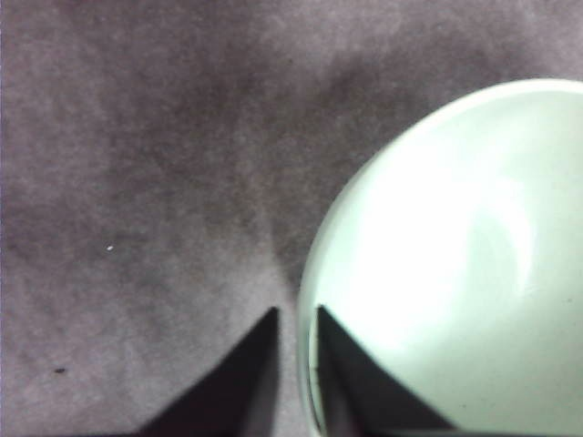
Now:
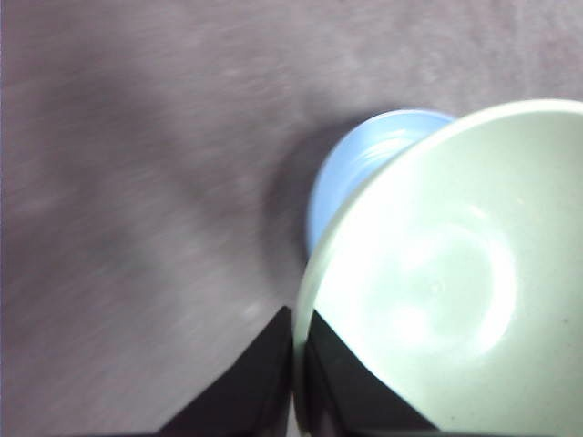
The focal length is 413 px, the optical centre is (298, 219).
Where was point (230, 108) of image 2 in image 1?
out of view
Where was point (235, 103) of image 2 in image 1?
out of view
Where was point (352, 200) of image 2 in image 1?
moved
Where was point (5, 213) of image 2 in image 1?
out of view
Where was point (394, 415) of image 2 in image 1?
on the gripper
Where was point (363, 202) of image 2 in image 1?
moved
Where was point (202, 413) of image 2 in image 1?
on the gripper
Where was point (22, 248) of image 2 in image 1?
out of view
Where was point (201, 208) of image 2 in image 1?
out of view
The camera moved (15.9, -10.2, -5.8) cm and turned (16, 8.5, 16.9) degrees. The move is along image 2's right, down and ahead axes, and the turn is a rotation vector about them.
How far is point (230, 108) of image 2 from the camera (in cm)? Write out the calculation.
In image 1: out of view, so can't triangulate
Depth: about 30.4 cm
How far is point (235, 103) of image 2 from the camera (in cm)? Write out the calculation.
In image 1: out of view, so can't triangulate
Depth: about 30.6 cm
